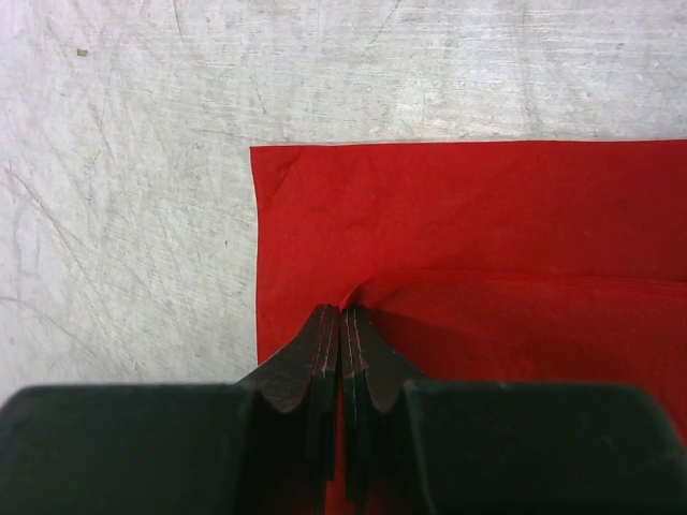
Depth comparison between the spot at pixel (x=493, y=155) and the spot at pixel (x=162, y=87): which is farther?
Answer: spot at pixel (x=162, y=87)
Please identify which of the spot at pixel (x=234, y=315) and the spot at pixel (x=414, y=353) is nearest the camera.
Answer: spot at pixel (x=414, y=353)
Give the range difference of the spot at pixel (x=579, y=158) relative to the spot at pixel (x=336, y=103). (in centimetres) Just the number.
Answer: -4
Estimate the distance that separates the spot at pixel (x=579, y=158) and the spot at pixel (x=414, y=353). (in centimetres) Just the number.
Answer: 7
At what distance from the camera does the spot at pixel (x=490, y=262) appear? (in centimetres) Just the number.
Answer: 12
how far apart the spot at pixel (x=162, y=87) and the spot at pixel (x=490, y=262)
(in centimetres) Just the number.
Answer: 16
